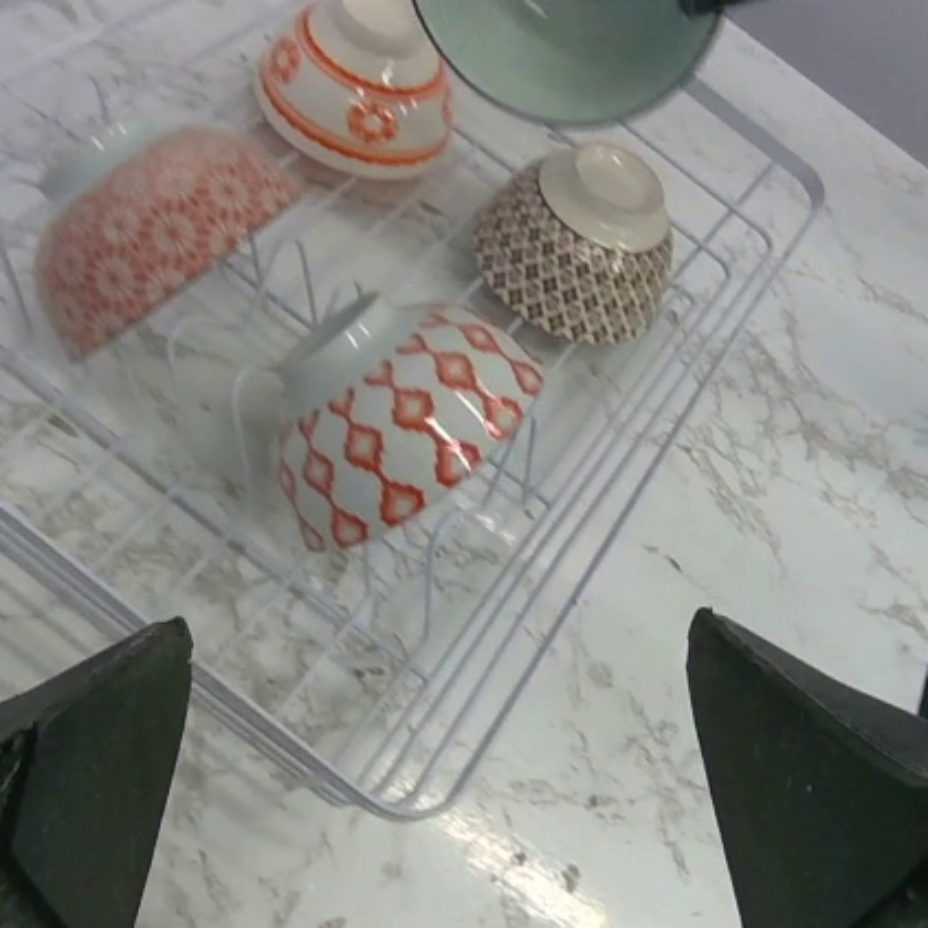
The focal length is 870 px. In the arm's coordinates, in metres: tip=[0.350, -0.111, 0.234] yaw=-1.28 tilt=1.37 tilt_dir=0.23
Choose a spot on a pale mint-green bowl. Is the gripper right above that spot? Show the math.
Pale mint-green bowl: at (553, 60)
Spot straight below the gripper: (296, 831)
Offset right in the image: about 0.051 m
Offset up in the image: about 0.229 m
Image right, in the arm's axes = (cos(yaw), sin(yaw)) = (cos(-1.28), sin(-1.28)) = (0.287, -0.958)
Image up, in the arm's axes = (-sin(yaw), cos(yaw)) = (0.958, 0.287)
Move = offset right * image right + offset up * image up = 0.051 * (0.287, -0.958) + 0.229 * (0.958, 0.287) = (0.234, 0.017) m
Goal = tip + move = (0.350, -0.111) + (0.234, 0.017) = (0.584, -0.094) m
Length of the move = sqrt(0.234^2 + 0.017^2) = 0.235 m
Lined up (within 0.02 m)? 0.235 >= 0.02, so no
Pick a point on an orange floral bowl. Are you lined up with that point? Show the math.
Orange floral bowl: at (352, 82)
Spot straight below the gripper: (296, 831)
Offset right in the image: about -0.006 m, ignoring height (the point only appears right of the landing spot because of the viewpoint)
Offset up in the image: about 0.354 m
Image right, in the arm's axes = (cos(yaw), sin(yaw)) = (cos(-1.28), sin(-1.28)) = (0.287, -0.958)
Image up, in the arm's axes = (-sin(yaw), cos(yaw)) = (0.958, 0.287)
Move = offset right * image right + offset up * image up = -0.006 * (0.287, -0.958) + 0.354 * (0.958, 0.287) = (0.337, 0.107) m
Goal = tip + move = (0.350, -0.111) + (0.337, 0.107) = (0.687, -0.004) m
Length of the move = sqrt(0.337^2 + 0.107^2) = 0.354 m
Lined up (within 0.02 m)? 0.354 >= 0.02, so no
